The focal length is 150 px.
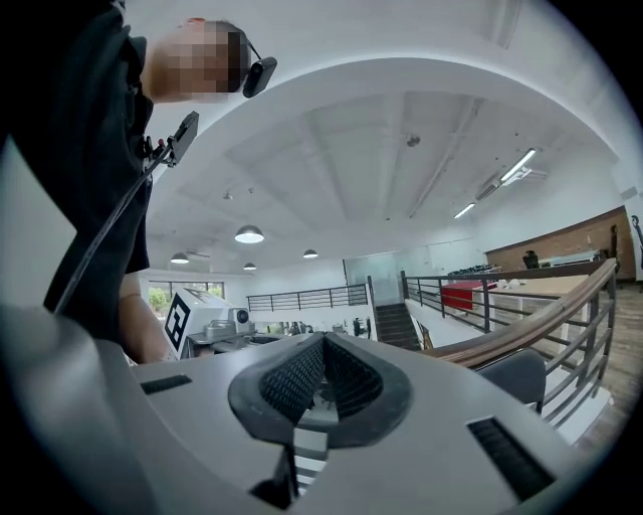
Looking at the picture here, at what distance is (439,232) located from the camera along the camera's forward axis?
5.204 m

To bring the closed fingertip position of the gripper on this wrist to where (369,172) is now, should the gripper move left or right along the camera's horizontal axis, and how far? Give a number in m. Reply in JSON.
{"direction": "right", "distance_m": 0.985}

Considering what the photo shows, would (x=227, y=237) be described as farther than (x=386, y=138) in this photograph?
Yes

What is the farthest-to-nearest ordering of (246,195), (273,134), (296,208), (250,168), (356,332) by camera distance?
1. (356,332)
2. (296,208)
3. (246,195)
4. (250,168)
5. (273,134)

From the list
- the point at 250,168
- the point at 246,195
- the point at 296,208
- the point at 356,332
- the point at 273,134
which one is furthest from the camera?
the point at 356,332

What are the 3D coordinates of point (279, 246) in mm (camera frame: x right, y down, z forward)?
(-2061, -434, 6658)

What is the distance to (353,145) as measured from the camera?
2371 mm

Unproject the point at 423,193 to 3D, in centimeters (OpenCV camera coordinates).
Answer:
(284.7, -183.9, 382.6)

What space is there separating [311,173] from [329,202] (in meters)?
1.262

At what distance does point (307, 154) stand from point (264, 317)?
6.645 metres

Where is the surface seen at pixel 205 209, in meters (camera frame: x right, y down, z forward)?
(-2.891, -1.127, 3.021)

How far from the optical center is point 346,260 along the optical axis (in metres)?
6.289

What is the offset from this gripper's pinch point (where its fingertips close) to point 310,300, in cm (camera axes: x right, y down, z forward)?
(-61.7, 177.6, 613.4)

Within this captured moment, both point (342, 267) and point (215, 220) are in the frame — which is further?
point (342, 267)

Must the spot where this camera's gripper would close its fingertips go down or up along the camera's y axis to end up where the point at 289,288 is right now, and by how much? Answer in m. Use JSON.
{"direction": "down", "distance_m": 1.324}

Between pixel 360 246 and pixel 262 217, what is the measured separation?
3.731m

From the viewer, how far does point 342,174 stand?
10.285 feet

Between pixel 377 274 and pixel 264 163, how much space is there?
5324 mm

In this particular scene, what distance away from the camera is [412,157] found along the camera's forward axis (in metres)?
2.585

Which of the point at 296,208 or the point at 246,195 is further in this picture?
the point at 296,208

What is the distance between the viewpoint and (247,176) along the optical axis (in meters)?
2.606

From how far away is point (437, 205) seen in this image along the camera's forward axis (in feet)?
14.541

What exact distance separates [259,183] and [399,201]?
158.61 inches

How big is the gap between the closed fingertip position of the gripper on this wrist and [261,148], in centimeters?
288.3

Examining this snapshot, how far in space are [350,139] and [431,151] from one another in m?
1.723

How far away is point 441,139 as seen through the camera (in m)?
1.991

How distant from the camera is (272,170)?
2628mm
